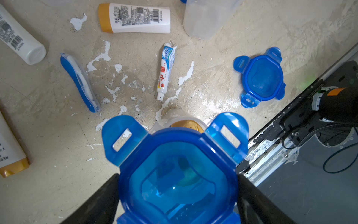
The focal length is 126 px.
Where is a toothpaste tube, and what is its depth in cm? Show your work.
Position in the image: (166, 71)
Edge pixels: (160, 100), (170, 41)
Size in the image = √((170 - 160)² + (100 - 41)²) = 60 px
Physical size ≈ 10.9 cm
Depth = focal length · physical size / size in the image = 126 · 10.9 / 60 = 22.9 cm
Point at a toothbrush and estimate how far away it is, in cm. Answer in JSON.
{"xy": [79, 83], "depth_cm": 22.2}
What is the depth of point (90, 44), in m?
0.23
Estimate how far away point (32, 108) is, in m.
0.23
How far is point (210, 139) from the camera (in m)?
0.08
